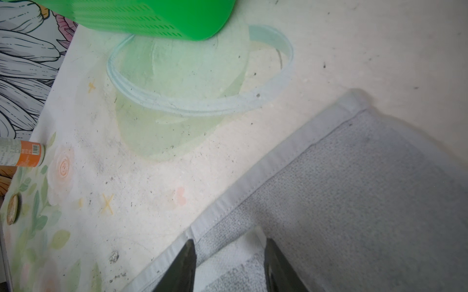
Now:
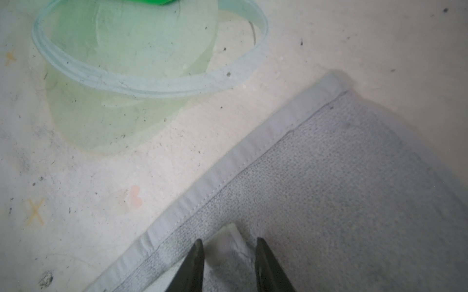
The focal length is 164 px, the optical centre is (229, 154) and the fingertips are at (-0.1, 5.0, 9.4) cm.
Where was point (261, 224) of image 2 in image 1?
[286, 225]
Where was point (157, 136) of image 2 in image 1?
[198, 147]
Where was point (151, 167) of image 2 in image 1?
[193, 172]
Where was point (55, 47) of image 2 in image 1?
[122, 77]
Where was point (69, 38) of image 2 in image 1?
[133, 70]
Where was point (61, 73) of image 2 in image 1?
[126, 97]
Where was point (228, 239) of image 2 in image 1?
[255, 238]
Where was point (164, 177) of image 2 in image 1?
[204, 181]
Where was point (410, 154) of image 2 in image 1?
[432, 167]
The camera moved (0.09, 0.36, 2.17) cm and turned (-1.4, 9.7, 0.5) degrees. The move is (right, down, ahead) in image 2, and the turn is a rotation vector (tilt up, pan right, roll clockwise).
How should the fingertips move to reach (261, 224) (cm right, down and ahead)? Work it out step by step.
In image 1: (286, 225)
Lens distortion: small
Corrected for the turn = (286, 225) rotated by (1.4, -9.7, -0.5) degrees = (257, 217)
Parallax in y = 217 - 224 = -7 px, too small to triangulate
Depth ~ 9.9 cm
Right of the camera ~ 1.9 cm
Down from the camera ~ 4.0 cm
Offset = (right, down, depth) - fingertips = (1.9, 4.0, 9.9) - (-0.1, 5.0, 9.4) = (2.0, -1.0, 0.5) cm
Would the fingertips close on that exact spot? maybe
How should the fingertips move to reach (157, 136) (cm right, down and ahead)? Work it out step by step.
In image 1: (198, 147)
Lens distortion: small
Corrected for the turn = (198, 147) rotated by (1.4, -9.7, -0.5) degrees = (168, 143)
Parallax in x = 168 - 157 = 11 px
Pixels from centre = 168 - 229 = -61 px
Depth = (focal length * move right - pixels from centre * move ahead) / parallax = (164 * 0.09 - (-61) * 2.17) / 11 = (14.76 - (-132.37)) / 11 = 147.13 / 11 = 13.4 cm
Right of the camera = (x - centre x) * depth / focal length = (157 - 229) * 13.4 / 164 = -5.9 cm
Down from the camera = (y - centre y) * depth / focal length = (136 - 154) * 13.4 / 164 = -1.5 cm
Offset = (right, down, depth) - fingertips = (-5.9, -1.5, 13.4) - (-0.1, 5.0, 9.4) = (-5.8, -6.5, 4.0) cm
Would the fingertips close on that exact spot? no
